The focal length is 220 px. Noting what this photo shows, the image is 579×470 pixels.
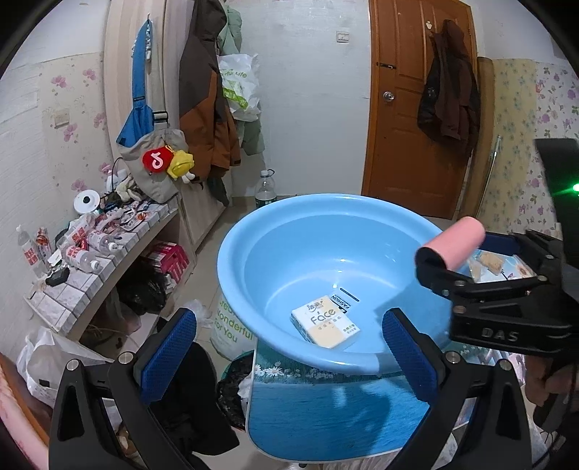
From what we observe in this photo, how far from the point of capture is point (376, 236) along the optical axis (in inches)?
11.85

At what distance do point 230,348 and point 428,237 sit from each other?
692mm

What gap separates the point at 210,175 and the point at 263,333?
1.03 meters

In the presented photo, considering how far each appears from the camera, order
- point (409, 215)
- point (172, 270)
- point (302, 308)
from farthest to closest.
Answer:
point (172, 270)
point (409, 215)
point (302, 308)

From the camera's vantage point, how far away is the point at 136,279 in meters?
0.78

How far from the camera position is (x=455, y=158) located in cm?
128.7

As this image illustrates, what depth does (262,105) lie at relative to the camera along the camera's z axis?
129.8 centimetres

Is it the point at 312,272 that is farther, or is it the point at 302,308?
the point at 312,272

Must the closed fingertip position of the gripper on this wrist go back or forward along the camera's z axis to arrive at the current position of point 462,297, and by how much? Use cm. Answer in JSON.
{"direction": "back", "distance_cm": 3.2}

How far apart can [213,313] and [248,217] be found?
0.80 metres

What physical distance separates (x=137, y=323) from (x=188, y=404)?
0.51 metres

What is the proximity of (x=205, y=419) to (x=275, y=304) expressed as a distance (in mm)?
427

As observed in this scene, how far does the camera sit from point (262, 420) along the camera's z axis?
15.3 cm

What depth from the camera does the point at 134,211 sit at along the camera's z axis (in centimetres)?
75.7

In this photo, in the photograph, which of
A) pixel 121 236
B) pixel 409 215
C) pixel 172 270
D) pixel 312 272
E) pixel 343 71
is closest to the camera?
pixel 409 215

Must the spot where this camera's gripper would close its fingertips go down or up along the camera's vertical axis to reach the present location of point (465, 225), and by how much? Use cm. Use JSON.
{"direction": "up", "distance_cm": 5.2}

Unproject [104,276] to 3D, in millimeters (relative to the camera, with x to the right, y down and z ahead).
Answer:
(-569, 97, 506)

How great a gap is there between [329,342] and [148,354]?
172mm

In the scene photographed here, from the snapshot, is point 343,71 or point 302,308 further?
point 343,71

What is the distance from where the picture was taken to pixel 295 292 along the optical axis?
28.6 centimetres

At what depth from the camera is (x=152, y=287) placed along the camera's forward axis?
0.81m

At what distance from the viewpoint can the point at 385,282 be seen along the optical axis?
0.29m

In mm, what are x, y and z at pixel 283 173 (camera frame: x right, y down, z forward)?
(-39, -529, 1595)

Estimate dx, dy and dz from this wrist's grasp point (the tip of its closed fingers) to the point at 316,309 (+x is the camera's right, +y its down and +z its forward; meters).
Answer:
(0.030, 0.035, 0.103)

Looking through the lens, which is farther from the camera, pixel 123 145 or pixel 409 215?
pixel 123 145

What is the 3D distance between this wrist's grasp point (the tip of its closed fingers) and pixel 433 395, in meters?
0.10

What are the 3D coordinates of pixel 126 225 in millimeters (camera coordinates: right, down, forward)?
(-625, -77, 687)
